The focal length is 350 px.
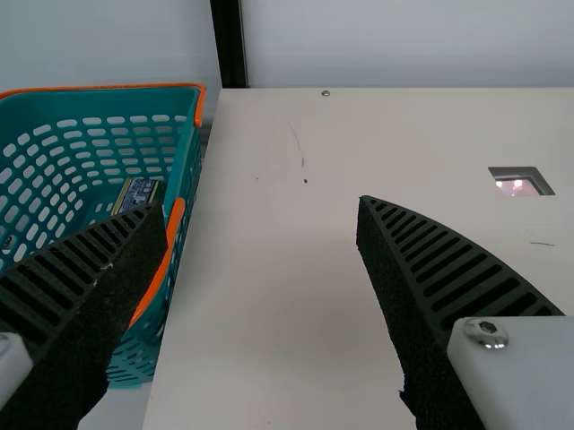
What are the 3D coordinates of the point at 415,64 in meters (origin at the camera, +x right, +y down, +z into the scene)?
(0.211, -0.238, 0.572)

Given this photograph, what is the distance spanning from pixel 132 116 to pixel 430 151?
0.42 m

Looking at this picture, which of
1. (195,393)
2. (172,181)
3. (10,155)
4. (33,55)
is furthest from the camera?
(33,55)

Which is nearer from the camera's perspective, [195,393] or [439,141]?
[195,393]

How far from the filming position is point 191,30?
537 millimetres

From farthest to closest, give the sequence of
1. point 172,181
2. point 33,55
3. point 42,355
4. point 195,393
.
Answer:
point 33,55 → point 172,181 → point 195,393 → point 42,355

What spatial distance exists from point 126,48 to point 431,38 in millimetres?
486

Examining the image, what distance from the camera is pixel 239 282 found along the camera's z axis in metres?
0.33

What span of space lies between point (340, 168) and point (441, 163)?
0.13 meters

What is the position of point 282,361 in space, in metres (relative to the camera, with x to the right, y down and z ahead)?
(-0.003, 0.123, 0.281)

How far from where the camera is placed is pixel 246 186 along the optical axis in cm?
41.5

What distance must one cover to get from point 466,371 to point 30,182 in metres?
0.54

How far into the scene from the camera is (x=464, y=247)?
95mm

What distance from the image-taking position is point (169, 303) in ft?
1.04

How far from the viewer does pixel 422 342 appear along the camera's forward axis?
0.08 metres

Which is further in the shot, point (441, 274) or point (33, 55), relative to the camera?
point (33, 55)

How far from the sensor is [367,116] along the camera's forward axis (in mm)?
507

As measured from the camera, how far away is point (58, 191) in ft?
1.67

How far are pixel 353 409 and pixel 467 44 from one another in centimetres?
55.6

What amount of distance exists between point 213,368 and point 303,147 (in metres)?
0.29

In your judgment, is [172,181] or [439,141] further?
[439,141]

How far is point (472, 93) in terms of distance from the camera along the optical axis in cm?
54.7

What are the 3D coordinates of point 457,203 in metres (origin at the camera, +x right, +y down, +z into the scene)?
(0.194, -0.007, 0.395)
